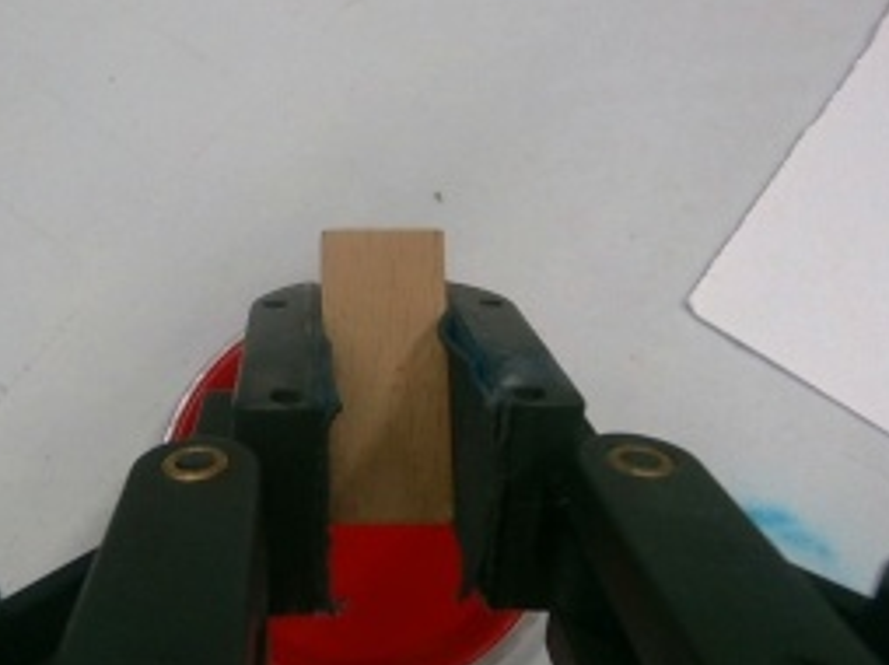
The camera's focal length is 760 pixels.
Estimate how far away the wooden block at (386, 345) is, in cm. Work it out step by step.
Physical size: about 4.0 cm
Edge pixels: (382, 228), (392, 522)
Size in the image = sqrt((392 - 382)^2 + (522 - 228)^2) = 294 px
Depth = focal length * physical size / size in the image = 760 * 4.0 / 294 = 10.3 cm
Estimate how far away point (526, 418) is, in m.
0.08
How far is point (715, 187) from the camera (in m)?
0.17
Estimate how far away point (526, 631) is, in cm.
14.7
